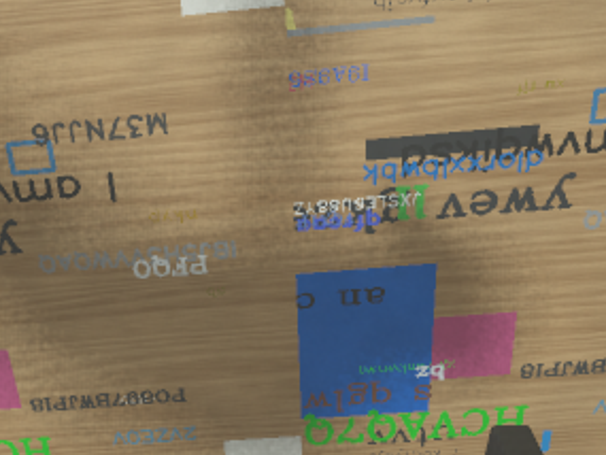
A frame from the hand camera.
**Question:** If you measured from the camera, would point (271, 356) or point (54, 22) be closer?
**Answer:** point (54, 22)

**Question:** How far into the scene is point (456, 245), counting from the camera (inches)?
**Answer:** 13.1

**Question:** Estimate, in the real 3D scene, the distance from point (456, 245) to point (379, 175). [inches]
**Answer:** 1.7

